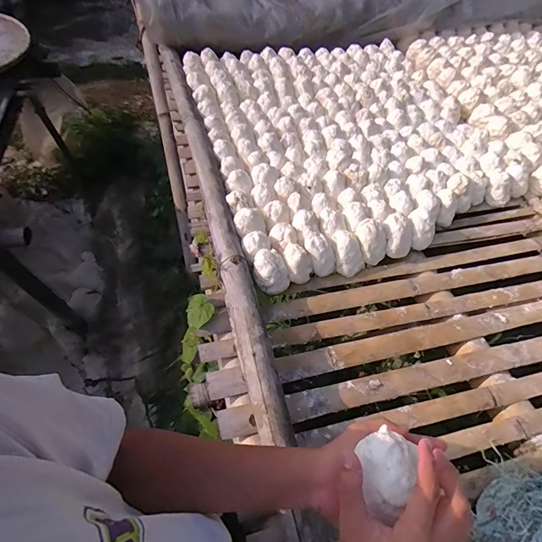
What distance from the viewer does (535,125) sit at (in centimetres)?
110.5

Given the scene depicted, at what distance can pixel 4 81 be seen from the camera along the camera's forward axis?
117.6 cm

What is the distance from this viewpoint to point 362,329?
2.522 feet

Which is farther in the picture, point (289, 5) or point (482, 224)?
point (289, 5)

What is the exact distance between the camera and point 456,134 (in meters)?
1.087

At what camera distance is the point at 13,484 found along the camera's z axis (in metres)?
0.187

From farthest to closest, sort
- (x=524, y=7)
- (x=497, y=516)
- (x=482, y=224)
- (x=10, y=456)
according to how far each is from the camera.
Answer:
(x=524, y=7) > (x=482, y=224) > (x=497, y=516) > (x=10, y=456)

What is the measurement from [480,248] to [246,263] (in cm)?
63.2

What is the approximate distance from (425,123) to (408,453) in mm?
1058

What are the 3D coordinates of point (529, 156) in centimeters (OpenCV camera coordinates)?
(75.2, -33.3, 102.0)

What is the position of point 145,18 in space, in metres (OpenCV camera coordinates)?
(-0.429, -0.867, 1.199)

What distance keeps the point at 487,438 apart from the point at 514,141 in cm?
87.7

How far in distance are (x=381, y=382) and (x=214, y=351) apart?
338 millimetres

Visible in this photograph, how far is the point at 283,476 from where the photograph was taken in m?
0.384

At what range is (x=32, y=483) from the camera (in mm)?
197

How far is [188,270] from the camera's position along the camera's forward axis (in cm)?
152.0

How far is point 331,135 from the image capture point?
1.027 meters

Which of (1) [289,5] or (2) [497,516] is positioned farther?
(1) [289,5]

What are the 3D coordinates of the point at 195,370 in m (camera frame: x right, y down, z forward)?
(-0.174, 0.229, 0.803)

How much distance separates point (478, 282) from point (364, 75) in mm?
816

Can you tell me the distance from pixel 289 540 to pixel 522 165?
108.7 centimetres

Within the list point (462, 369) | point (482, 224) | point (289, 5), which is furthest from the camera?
point (289, 5)

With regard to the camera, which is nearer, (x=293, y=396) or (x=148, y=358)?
(x=293, y=396)
